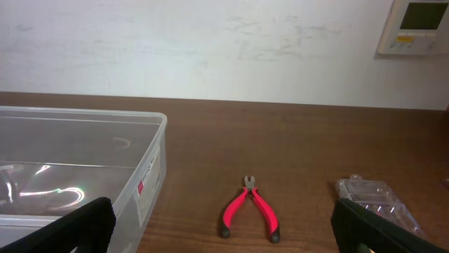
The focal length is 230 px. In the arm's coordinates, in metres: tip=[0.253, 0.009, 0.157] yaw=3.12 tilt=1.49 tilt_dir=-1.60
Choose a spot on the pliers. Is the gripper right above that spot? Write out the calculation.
Pliers: at (250, 190)
Where the gripper would land: below the image
Gap right in the image ≈ 0.043 m
Gap up in the image ≈ 0.177 m
Image right, in the arm's axes = (cos(yaw), sin(yaw)) = (cos(3.12), sin(3.12)) = (-1.000, 0.022)
Image up, in the arm's axes = (-sin(yaw), cos(yaw)) = (-0.022, -1.000)
Move = gap right * image right + gap up * image up = 0.043 * (-1.000, 0.022) + 0.177 * (-0.022, -1.000) = (-0.047, -0.176) m
Target = tip + move = (0.253, 0.009) + (-0.047, -0.176) = (0.206, -0.167) m
Length of the move = sqrt((-0.047)^2 + (-0.176)^2) = 0.182 m
Lined up (within 0.02 m)? 0.182 >= 0.02, so no
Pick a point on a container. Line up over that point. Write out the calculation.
Container: at (81, 154)
Where the gripper would land: below the image
Gap right in the image ≈ -0.225 m
Gap up in the image ≈ 0.229 m
Image right, in the arm's axes = (cos(yaw), sin(yaw)) = (cos(3.12), sin(3.12)) = (-1.000, 0.022)
Image up, in the arm's axes = (-sin(yaw), cos(yaw)) = (-0.022, -1.000)
Move = gap right * image right + gap up * image up = -0.225 * (-1.000, 0.022) + 0.229 * (-0.022, -1.000) = (0.220, -0.234) m
Target = tip + move = (0.253, 0.009) + (0.220, -0.234) = (0.473, -0.225) m
Length of the move = sqrt(0.220^2 + (-0.234)^2) = 0.321 m
Lined up to begin with (within 0.02 m)? 0.321 >= 0.02, so no
